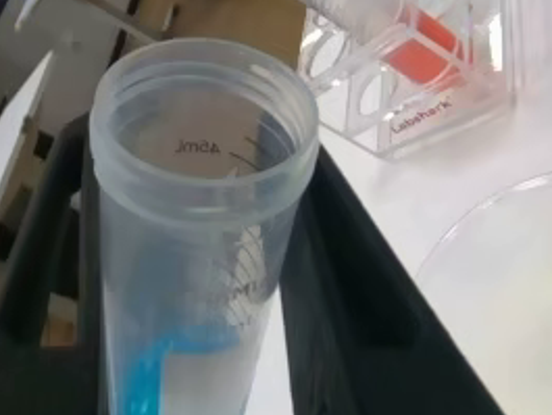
**Which one is deeper in the image, the point at x=367, y=57 or the point at x=278, y=403?**
the point at x=278, y=403

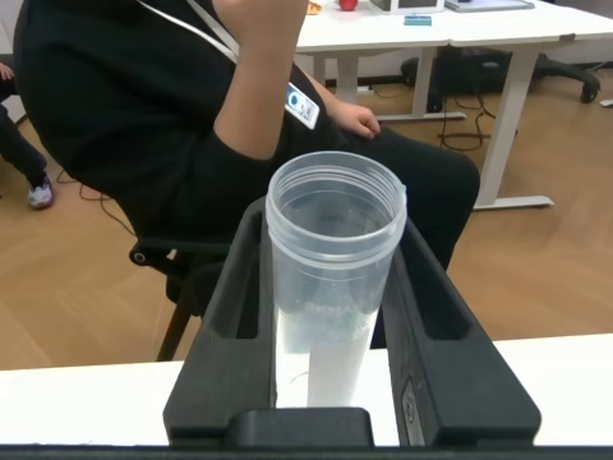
**Which one is deeper in the image, the point at x=121, y=398 or the point at x=68, y=355?**
the point at x=68, y=355

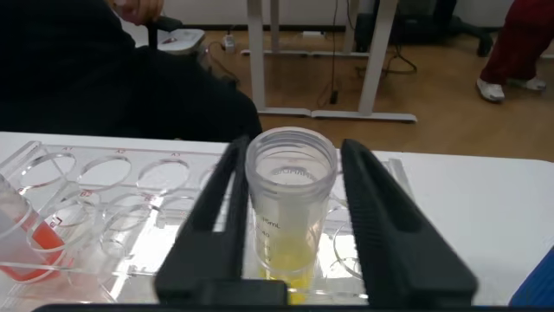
**Which one is deeper in the image, the point at x=450, y=213 or the orange-red tube seen at x=25, y=238?**
the point at x=450, y=213

